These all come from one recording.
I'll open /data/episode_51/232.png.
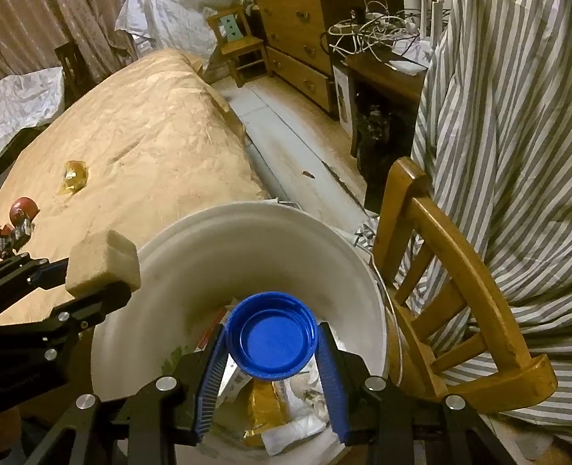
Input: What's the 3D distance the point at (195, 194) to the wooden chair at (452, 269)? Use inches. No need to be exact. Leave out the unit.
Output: 12
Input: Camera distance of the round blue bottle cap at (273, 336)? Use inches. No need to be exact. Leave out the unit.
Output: 5
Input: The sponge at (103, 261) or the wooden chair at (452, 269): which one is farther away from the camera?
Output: wooden chair
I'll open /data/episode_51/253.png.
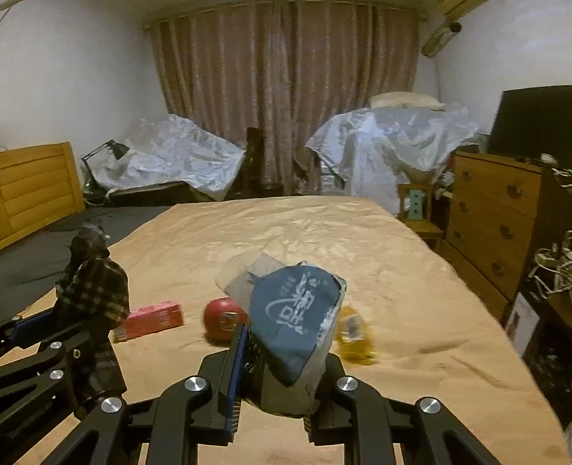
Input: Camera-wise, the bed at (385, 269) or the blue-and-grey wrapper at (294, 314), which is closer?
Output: blue-and-grey wrapper
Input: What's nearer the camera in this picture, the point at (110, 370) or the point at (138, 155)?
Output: point at (110, 370)
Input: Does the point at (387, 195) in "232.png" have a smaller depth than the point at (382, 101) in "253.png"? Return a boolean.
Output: true
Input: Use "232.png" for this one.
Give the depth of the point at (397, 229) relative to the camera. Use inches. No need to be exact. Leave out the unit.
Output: 11
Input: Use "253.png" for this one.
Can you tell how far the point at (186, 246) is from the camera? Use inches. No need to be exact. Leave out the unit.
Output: 35
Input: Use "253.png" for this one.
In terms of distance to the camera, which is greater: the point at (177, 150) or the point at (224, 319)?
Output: point at (177, 150)
